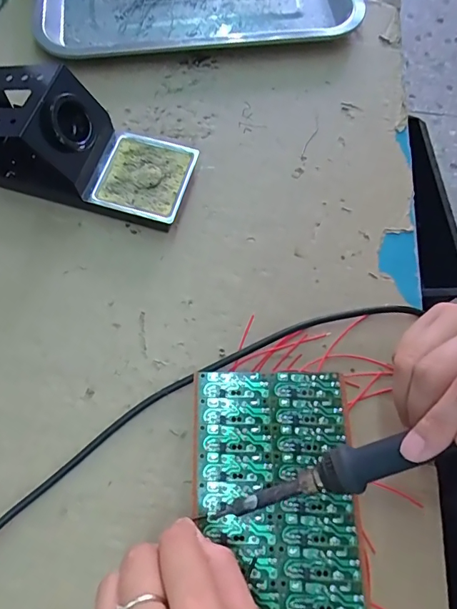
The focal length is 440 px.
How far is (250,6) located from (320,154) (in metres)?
0.184

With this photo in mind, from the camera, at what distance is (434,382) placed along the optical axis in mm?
221

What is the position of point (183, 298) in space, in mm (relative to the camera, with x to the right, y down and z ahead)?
(-33, -5, 315)

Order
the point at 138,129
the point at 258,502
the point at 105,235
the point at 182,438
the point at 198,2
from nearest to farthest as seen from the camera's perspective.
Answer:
the point at 258,502 → the point at 182,438 → the point at 105,235 → the point at 138,129 → the point at 198,2

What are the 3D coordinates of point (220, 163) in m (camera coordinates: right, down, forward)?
(-0.007, -0.117, 0.354)

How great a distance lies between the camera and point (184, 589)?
0.593 ft

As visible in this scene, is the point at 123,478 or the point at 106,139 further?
the point at 106,139

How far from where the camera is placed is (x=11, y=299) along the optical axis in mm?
306

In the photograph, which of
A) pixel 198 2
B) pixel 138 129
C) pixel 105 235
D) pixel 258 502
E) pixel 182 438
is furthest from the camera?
pixel 198 2

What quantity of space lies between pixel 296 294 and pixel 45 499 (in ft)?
0.691

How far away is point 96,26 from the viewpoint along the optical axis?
0.398 m

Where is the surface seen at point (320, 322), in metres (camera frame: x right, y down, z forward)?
(0.063, 0.012, 0.306)

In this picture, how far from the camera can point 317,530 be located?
26.0 centimetres

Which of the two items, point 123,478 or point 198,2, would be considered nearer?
point 123,478

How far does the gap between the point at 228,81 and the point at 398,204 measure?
185 millimetres

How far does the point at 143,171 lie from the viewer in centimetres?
32.9

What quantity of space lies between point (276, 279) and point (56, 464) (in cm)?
19.1

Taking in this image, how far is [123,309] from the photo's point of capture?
0.310 m

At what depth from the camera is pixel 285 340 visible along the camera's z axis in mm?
305

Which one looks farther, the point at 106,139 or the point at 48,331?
the point at 106,139

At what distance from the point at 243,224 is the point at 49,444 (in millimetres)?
204

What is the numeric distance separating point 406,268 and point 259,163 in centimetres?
14.1

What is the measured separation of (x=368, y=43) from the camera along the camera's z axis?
0.407 metres
